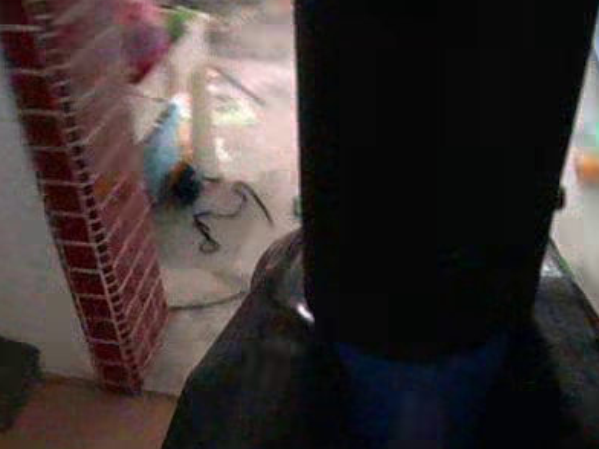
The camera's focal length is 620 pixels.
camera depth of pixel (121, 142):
34.2 in
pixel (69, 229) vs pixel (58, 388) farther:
Pixel (58, 388)
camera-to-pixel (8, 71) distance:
27.6 in
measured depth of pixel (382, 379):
2.6 in
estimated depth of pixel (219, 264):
50.2 in
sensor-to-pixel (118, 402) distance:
40.2 in
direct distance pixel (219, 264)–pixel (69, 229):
18.6 in
